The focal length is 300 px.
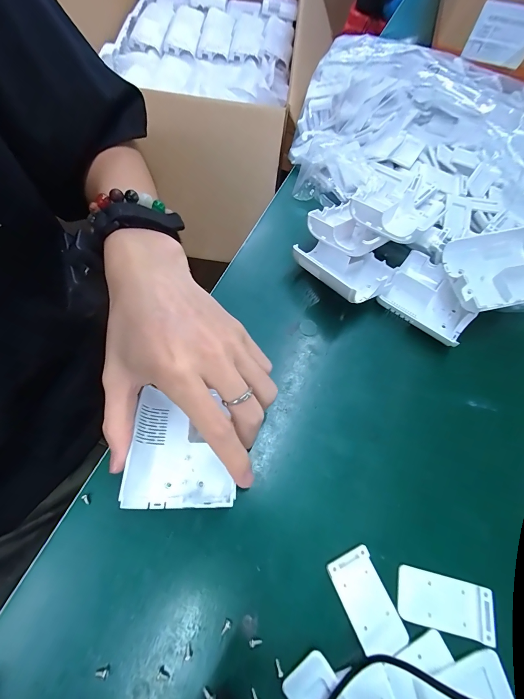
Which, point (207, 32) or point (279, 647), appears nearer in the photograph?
point (279, 647)

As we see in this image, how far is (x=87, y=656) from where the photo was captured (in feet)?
0.556

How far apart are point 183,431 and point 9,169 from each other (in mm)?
214

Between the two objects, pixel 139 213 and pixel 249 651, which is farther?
pixel 139 213

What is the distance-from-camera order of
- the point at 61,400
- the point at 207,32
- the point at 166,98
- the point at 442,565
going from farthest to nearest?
1. the point at 207,32
2. the point at 166,98
3. the point at 61,400
4. the point at 442,565

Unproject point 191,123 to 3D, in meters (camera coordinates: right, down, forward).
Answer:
(-0.086, -0.275, 0.367)

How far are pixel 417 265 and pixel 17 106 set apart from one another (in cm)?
33.1

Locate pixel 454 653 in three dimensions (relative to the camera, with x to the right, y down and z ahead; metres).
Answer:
(0.114, 0.180, 0.179)

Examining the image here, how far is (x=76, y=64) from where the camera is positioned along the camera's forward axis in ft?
0.698

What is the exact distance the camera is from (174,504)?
0.193 meters

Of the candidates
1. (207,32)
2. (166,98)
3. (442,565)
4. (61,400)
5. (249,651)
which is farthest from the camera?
(207,32)

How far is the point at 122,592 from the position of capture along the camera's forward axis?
184 millimetres

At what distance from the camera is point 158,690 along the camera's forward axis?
0.543 ft

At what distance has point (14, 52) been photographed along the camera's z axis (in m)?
0.181

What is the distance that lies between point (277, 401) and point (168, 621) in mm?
151

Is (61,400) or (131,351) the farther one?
(61,400)

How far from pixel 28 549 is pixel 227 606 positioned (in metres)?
0.250

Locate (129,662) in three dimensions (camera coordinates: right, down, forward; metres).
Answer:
(-0.074, 0.175, 0.169)

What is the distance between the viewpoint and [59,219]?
24.8 cm

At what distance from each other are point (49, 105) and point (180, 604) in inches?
13.20

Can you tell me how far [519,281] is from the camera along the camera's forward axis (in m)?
0.267

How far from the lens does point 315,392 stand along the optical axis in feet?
0.806

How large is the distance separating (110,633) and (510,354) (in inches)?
15.08
